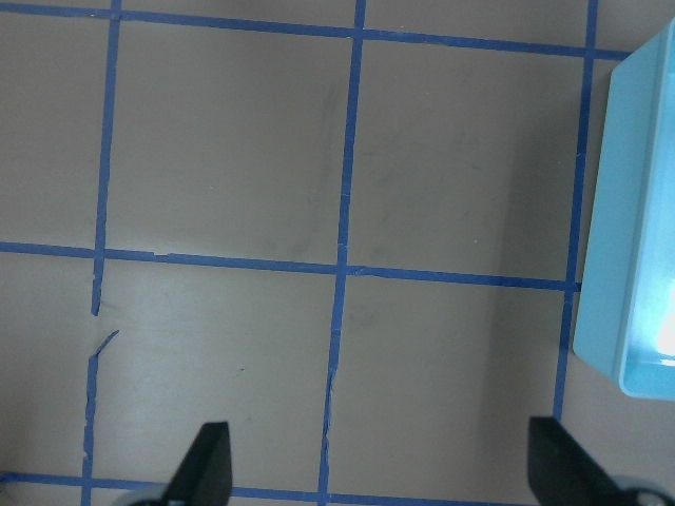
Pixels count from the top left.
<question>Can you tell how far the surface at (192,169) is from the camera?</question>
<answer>49.7 centimeters</answer>
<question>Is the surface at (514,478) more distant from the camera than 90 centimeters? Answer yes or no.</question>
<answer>no</answer>
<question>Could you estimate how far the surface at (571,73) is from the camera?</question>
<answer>49.9 centimeters</answer>
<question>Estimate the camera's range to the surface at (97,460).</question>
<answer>51.0 centimeters</answer>
